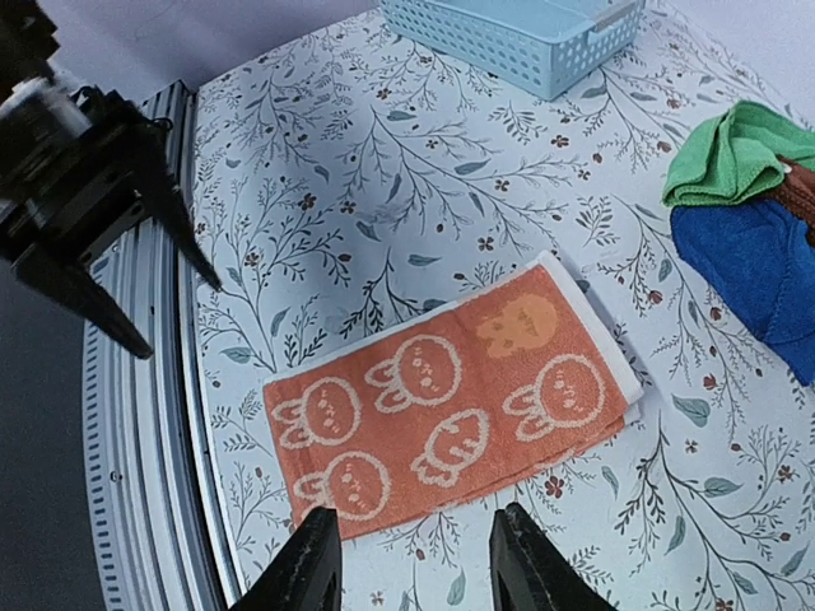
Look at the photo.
The horizontal offset in the image from the tool tip to the green towel at pixel [726, 164] is 22.2 cm to the right.
The forward offset of the green towel at pixel [726, 164] from the gripper's fingertips along the approach axis is 19.3 cm.
